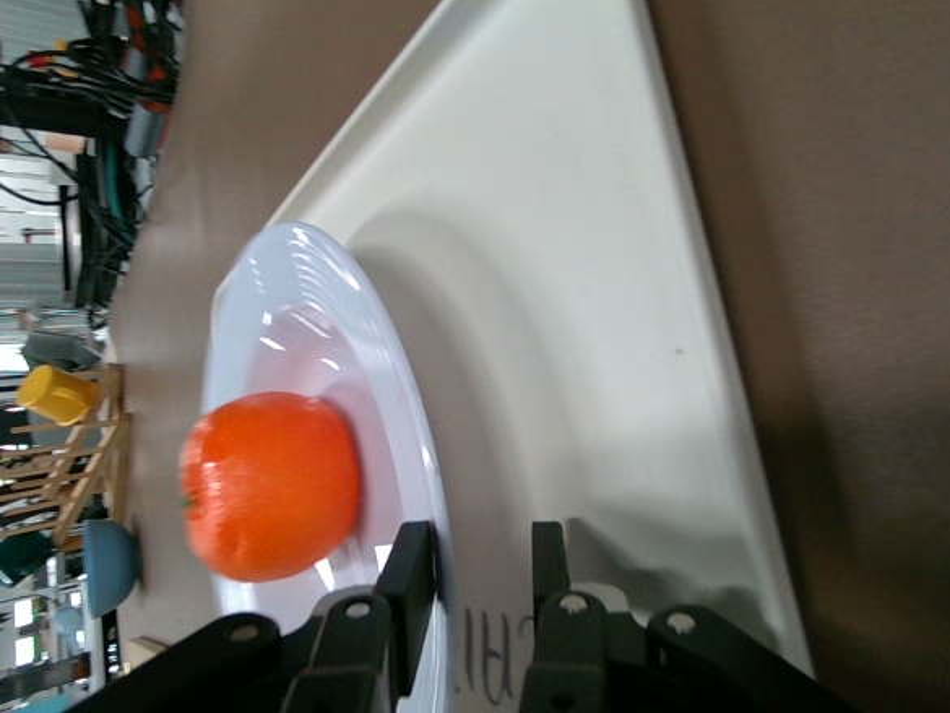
[INFO] fingertip-to-orange distance: 3.9 inches.
[INFO] fingertip-to-plate near column 301, row 322 distance: 5.2 inches.
